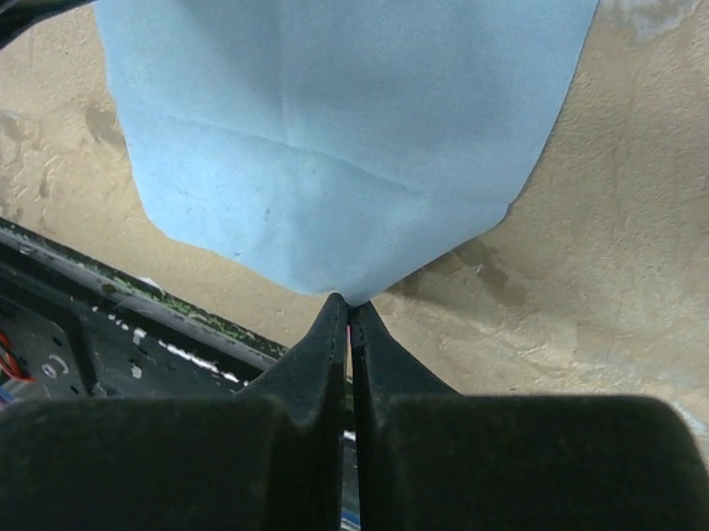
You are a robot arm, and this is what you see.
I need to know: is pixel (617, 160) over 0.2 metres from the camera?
Nope

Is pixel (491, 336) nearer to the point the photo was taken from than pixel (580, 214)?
Nope

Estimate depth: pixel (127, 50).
About 0.149 metres

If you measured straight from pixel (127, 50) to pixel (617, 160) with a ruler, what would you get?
About 0.139 metres

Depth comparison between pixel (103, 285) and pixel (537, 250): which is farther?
Pixel (103, 285)

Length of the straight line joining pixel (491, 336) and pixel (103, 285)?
About 0.189 metres

